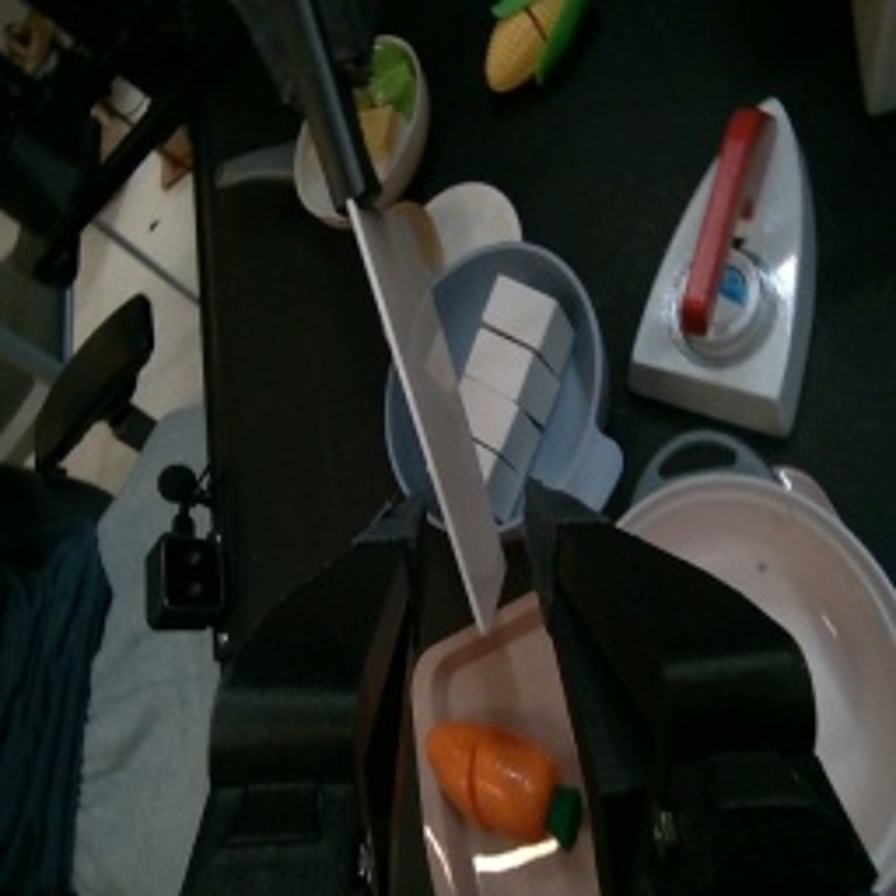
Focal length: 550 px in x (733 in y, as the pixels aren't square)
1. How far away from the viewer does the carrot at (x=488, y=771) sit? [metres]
0.251 metres, roughly.
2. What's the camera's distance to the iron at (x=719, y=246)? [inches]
Looks like 8.3 inches.
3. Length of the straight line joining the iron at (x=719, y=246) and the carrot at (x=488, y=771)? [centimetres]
I get 19.5 centimetres.
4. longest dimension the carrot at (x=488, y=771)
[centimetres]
7.6 centimetres or so.
